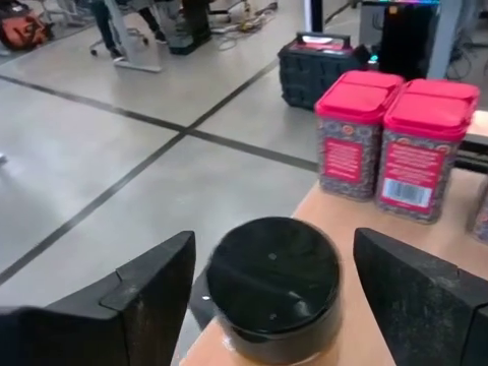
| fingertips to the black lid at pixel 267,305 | 20 mm. |
